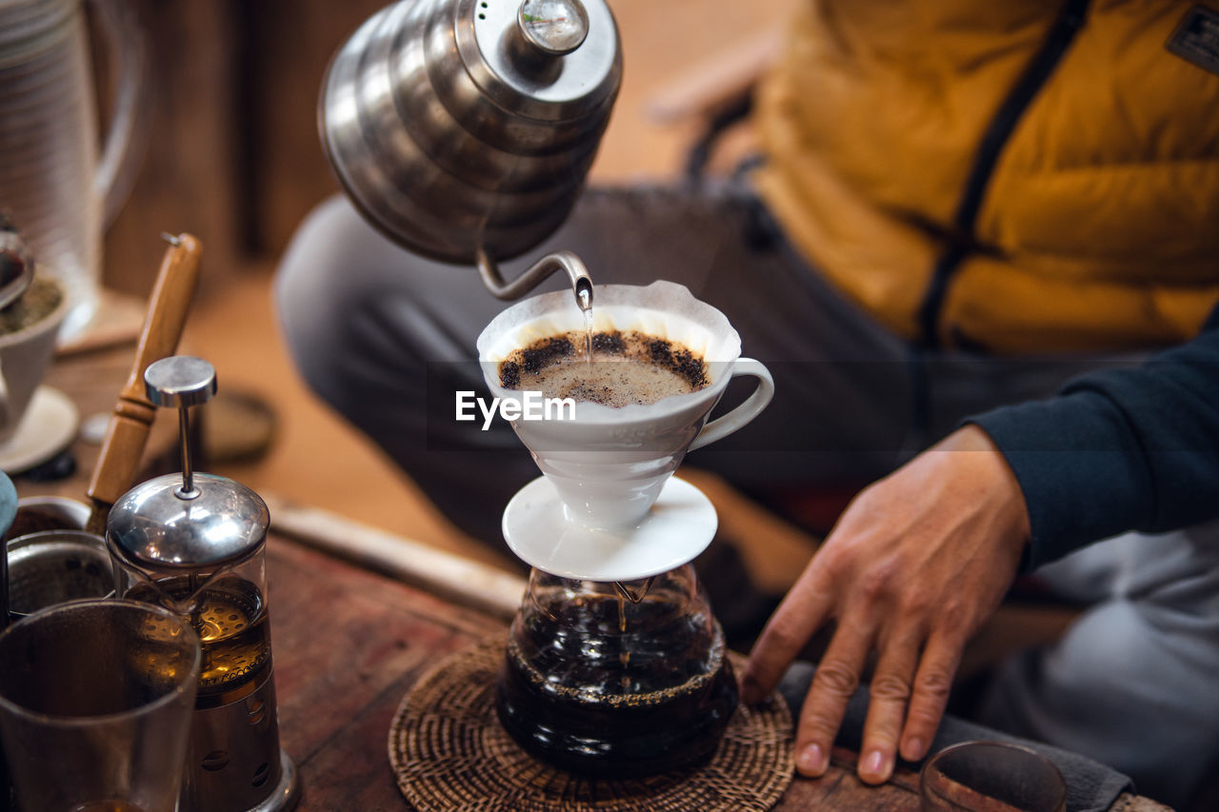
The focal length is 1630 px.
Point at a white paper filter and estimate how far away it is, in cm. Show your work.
Pixel: (608, 317)
Edge pixels: (478, 337), (734, 329)
Span in the image = √((734 - 478)² + (337 - 329)²) = 256 px
Real span ≈ 11.9 cm
Depth = focal length · real span / span in the image = 1630 · 11.9 / 256 = 75.8 cm
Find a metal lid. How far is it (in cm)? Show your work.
Pixel: (188, 524)
Edge pixels: (107, 526), (269, 520)
Span in the image = √((269 - 107)² + (526 - 520)²) = 162 px
Real span ≈ 7.0 cm
Depth = focal length · real span / span in the image = 1630 · 7.0 / 162 = 70.4 cm
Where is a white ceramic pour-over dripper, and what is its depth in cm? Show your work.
Pixel: (622, 441)
Edge pixels: (590, 577), (656, 282)
Span in the image = √((656 - 590)² + (577 - 282)²) = 302 px
Real span ≈ 13.9 cm
Depth = focal length · real span / span in the image = 1630 · 13.9 / 302 = 75.0 cm
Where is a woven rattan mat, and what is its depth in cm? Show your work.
Pixel: (517, 782)
Edge pixels: (389, 738), (788, 778)
Span in the image = √((788 - 389)² + (778 - 738)²) = 401 px
Real span ≈ 19.7 cm
Depth = focal length · real span / span in the image = 1630 · 19.7 / 401 = 80.1 cm
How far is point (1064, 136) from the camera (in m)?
1.031
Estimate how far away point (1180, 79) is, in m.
0.963
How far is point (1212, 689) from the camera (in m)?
0.996
